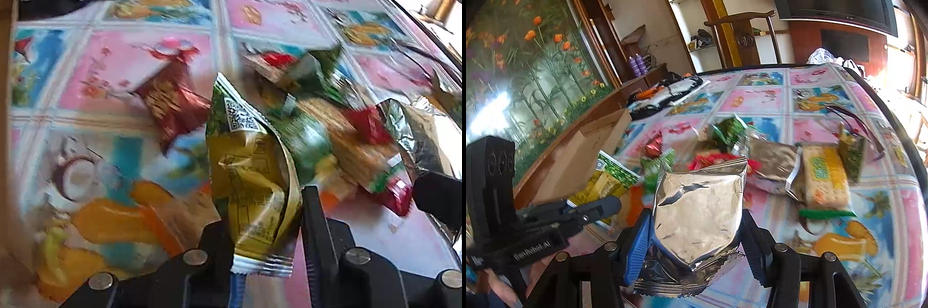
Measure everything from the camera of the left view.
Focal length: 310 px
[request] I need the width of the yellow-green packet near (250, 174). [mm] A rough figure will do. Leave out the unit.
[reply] 30
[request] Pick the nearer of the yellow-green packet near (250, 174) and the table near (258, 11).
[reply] yellow-green packet
